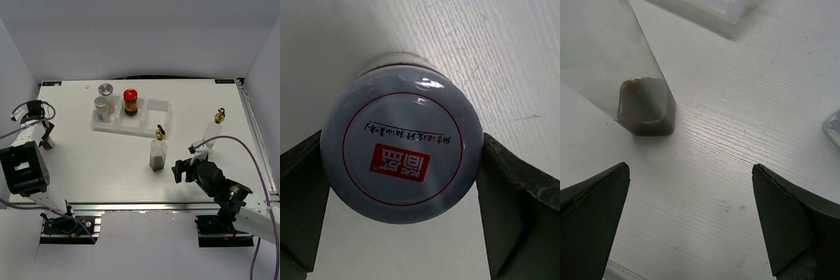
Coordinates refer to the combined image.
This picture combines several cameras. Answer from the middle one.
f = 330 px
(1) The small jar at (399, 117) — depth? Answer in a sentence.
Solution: From where the picture was taken, the small jar at (399, 117) is about 0.113 m away.
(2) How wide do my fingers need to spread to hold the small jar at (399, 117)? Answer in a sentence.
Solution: For the small jar at (399, 117), the width is 0.058 m.
